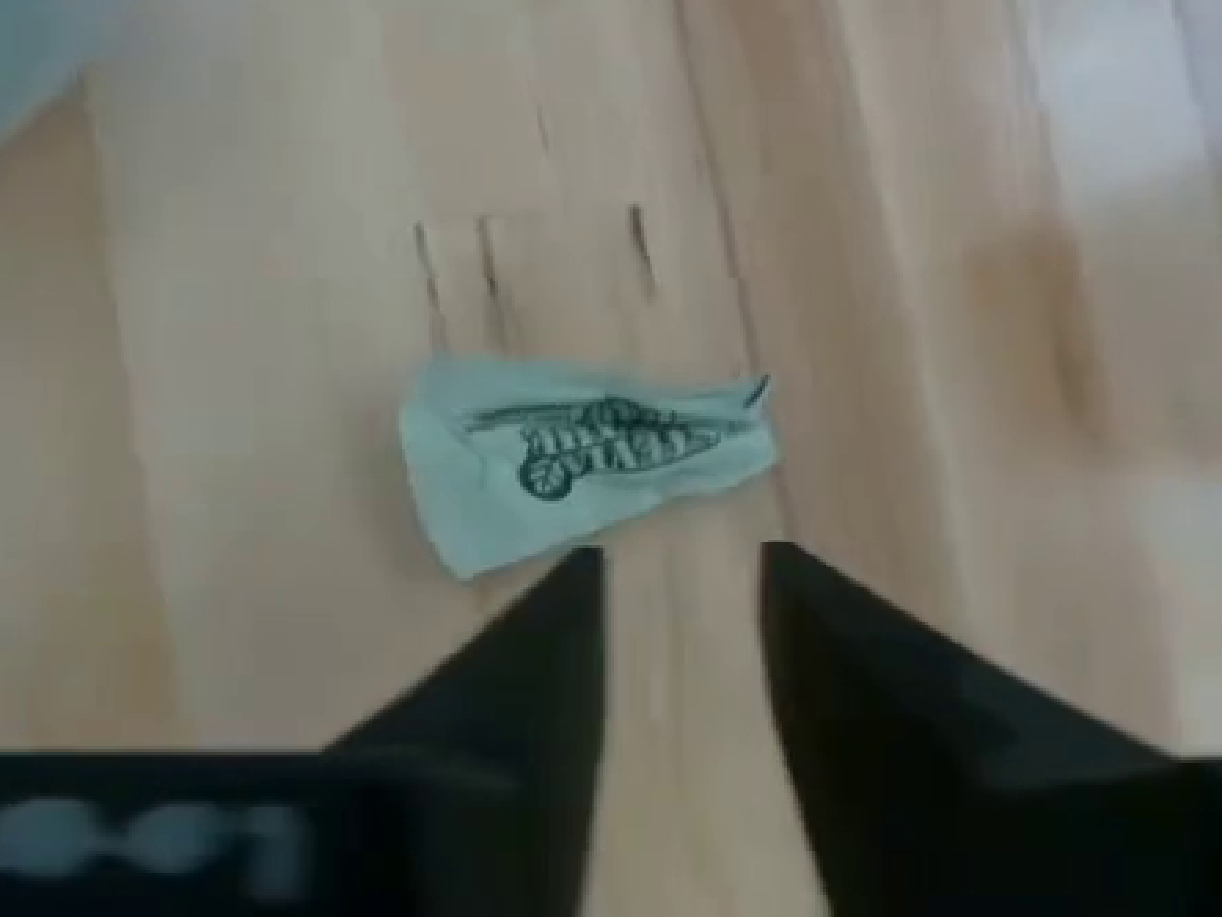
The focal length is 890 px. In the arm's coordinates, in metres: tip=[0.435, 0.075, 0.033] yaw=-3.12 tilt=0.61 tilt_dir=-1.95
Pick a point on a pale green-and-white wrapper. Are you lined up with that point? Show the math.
Pale green-and-white wrapper: pixel (554, 447)
Spot straight below the gripper: (622, 594)
Gap right in the picture ≈ -0.012 m
Gap up in the picture ≈ 0.022 m
Picture right, in the arm's axes = (cos(yaw), sin(yaw)) = (cos(-3.12), sin(-3.12)) = (-1.000, -0.022)
Picture up, in the arm's axes = (-sin(yaw), cos(yaw)) = (0.022, -1.000)
Move = gap right × picture right + gap up × picture up = -0.012 × (-1.000, -0.022) + 0.022 × (0.022, -1.000) = (0.012, -0.022) m
Target = tip + move = (0.435, 0.075) + (0.012, -0.022) = (0.447, 0.053) m
Length of the move = √(0.012² + (-0.022)²) = 0.025 m
Lined up (within 0.02 m)? 0.025 ≥ 0.02, so no
